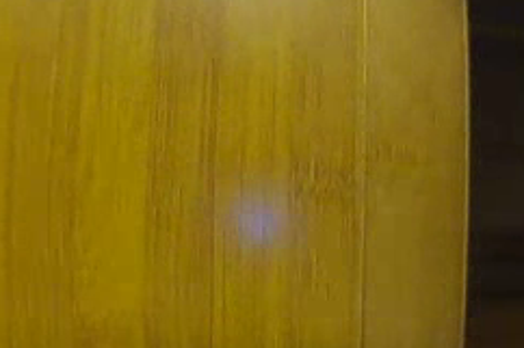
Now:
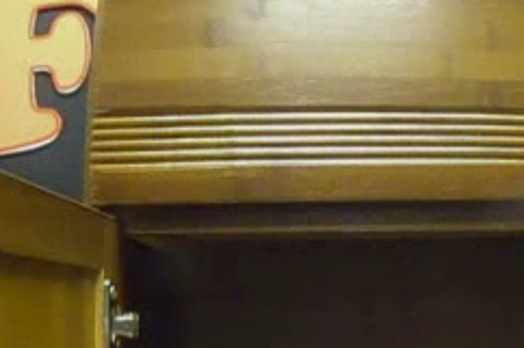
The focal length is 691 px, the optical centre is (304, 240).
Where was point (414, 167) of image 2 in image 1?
out of view
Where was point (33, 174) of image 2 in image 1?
out of view
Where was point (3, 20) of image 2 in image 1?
out of view
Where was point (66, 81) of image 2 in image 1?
out of view
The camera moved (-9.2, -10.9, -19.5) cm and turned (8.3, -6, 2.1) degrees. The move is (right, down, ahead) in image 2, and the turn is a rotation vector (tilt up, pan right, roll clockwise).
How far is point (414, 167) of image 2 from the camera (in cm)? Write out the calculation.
In image 1: out of view, so can't triangulate
Depth by eye ≈ 39.9 cm
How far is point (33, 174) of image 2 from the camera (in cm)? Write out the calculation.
In image 1: out of view, so can't triangulate
Depth by eye ≈ 91.7 cm
